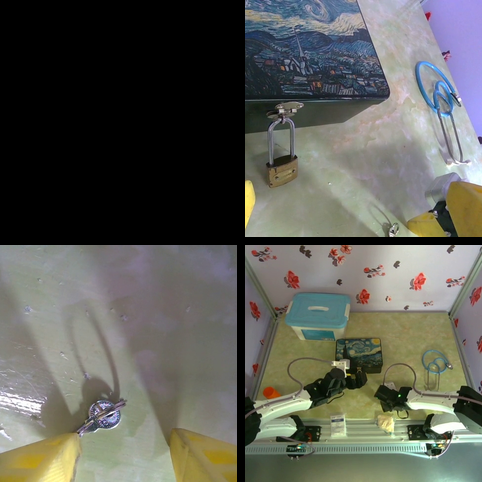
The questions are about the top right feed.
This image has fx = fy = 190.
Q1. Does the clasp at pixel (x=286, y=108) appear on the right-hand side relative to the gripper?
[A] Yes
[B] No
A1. B

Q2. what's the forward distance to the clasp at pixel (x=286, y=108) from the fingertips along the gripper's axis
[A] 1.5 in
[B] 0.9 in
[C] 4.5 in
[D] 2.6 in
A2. D

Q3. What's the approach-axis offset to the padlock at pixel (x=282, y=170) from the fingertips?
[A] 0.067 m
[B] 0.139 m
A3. A

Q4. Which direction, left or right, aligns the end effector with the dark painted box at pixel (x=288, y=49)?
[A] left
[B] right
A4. A

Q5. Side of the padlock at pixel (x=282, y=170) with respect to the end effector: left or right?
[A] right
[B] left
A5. B

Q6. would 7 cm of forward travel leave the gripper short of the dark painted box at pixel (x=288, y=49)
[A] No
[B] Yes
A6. B

